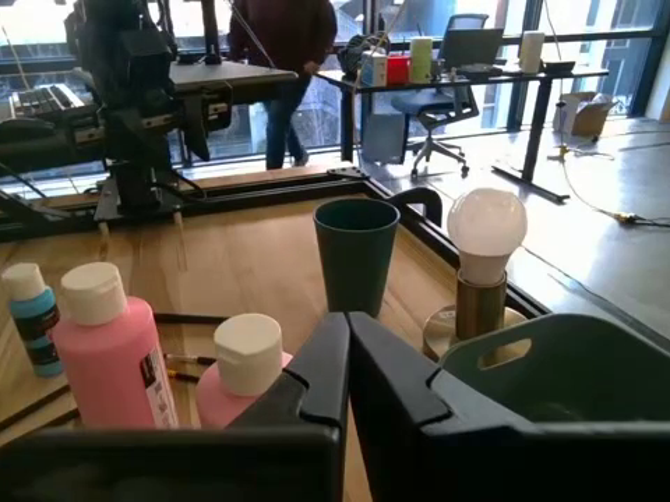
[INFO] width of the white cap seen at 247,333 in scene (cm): 2.4
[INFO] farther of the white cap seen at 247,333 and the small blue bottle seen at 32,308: small blue bottle
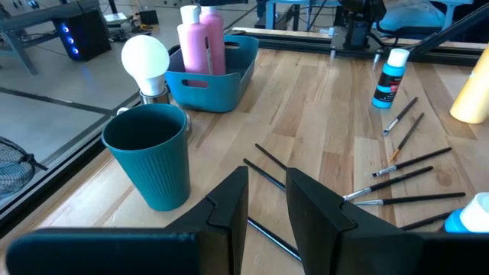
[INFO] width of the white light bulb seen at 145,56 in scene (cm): 5.7
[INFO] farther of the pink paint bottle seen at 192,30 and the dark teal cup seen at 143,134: pink paint bottle
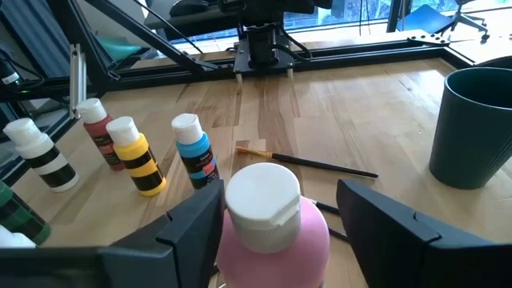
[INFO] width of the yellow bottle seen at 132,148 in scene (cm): 3.1
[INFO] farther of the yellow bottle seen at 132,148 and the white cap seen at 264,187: yellow bottle
